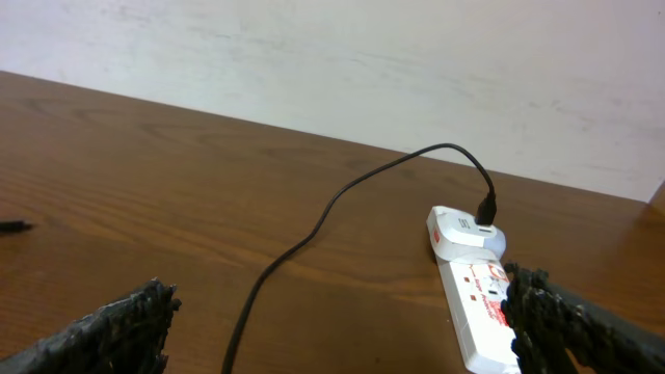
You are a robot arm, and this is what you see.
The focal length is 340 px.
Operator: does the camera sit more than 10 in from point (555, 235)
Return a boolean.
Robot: true
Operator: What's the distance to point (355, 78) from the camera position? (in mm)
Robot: Looks like 565 mm.
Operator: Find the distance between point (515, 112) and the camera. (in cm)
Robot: It's 56.5 cm away.
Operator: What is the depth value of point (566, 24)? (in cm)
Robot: Somewhere near 49.6 cm.
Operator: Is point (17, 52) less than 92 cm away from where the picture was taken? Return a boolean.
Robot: true
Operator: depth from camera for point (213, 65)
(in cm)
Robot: Somewhere near 57.8 cm.
